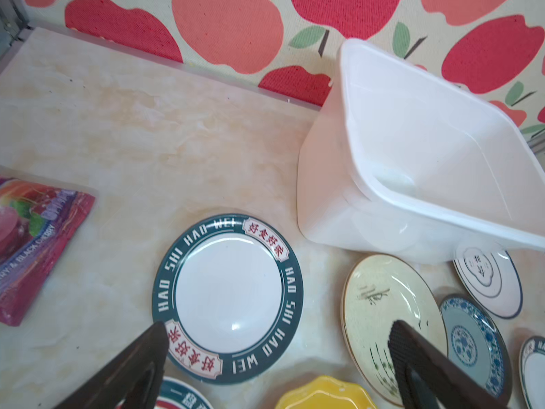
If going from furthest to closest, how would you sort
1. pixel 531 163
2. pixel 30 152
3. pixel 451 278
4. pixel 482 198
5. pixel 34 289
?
pixel 451 278 → pixel 482 198 → pixel 531 163 → pixel 30 152 → pixel 34 289

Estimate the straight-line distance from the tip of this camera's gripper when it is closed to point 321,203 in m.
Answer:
0.207

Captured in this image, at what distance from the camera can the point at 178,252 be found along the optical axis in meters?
0.281

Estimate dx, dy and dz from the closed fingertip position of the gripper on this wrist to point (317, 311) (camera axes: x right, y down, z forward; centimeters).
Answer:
(5.9, 9.1, 22.2)

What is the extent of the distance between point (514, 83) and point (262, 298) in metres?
0.690

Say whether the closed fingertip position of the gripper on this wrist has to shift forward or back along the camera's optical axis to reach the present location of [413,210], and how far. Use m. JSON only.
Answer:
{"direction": "forward", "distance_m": 0.103}

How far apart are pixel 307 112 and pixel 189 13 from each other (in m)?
0.262

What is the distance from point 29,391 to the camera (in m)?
0.212

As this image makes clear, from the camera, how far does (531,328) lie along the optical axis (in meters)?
0.433

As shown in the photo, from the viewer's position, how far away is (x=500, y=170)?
1.170ft

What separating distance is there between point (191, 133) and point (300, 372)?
1.156 ft

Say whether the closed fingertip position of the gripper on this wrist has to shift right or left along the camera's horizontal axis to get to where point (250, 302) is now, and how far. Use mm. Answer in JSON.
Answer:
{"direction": "left", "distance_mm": 31}

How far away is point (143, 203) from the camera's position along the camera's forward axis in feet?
1.001

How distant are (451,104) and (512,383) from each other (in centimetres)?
42.3

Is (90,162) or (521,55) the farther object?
(521,55)

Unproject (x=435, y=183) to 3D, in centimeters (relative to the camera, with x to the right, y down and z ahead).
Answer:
(34.3, -4.1, 46.8)

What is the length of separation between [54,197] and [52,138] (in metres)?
0.099

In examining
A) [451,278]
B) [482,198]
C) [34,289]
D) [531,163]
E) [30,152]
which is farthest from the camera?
[451,278]

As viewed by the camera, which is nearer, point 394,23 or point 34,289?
point 34,289

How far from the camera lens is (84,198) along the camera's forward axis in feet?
0.891

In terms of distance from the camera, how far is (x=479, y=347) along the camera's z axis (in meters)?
0.371

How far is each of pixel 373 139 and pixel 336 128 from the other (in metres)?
0.206

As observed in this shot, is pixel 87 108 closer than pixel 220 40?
Yes

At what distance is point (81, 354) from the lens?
0.757ft

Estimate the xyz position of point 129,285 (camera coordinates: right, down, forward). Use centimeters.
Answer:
(-16.1, 8.5, 26.5)

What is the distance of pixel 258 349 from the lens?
269 mm

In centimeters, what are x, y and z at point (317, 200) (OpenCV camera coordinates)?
(6.0, -0.5, 29.7)
